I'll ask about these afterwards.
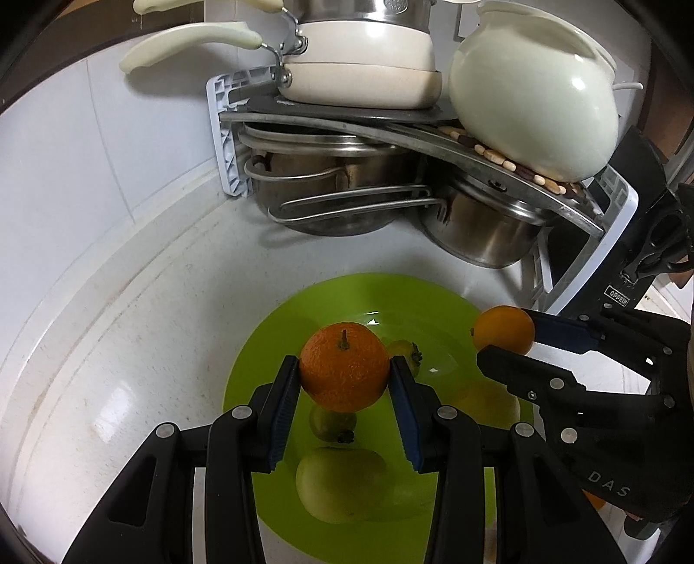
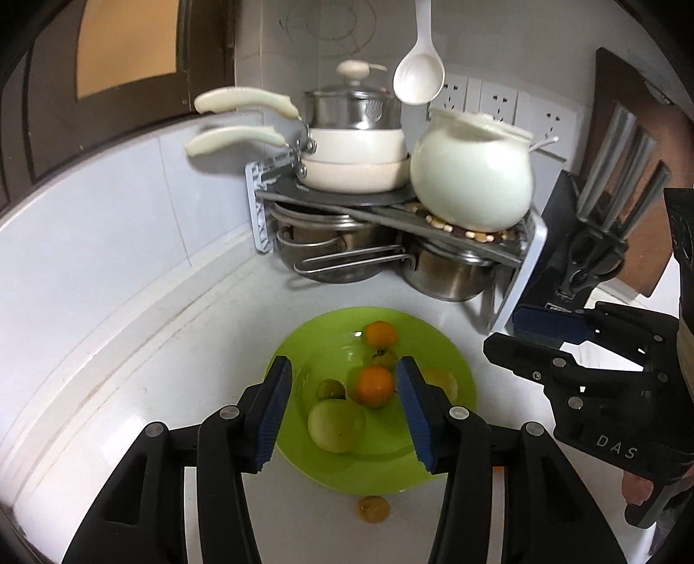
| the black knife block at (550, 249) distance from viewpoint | 245 mm |
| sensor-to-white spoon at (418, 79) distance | 253 mm |
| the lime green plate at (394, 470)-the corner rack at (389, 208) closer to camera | the lime green plate |
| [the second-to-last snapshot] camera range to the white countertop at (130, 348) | 182 mm |
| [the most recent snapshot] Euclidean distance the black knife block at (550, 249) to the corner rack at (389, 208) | 209 mm |
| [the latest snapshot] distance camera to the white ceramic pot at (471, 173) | 220 mm |
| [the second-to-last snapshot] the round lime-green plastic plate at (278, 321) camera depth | 190 mm |
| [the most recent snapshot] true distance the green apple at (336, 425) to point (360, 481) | 57 mm |
